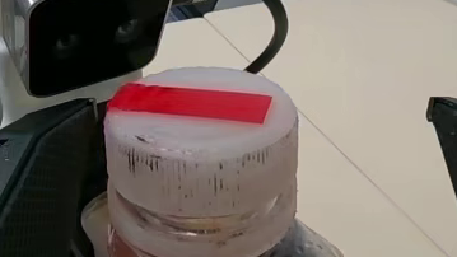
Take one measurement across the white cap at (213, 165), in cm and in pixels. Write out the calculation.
Physical span ≈ 3.3 cm
Edges: (107, 165), (295, 165)
Apparent span = 295 - 107 = 188 px
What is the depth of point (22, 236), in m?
0.07
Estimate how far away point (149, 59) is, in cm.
14.5
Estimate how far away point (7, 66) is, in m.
0.13
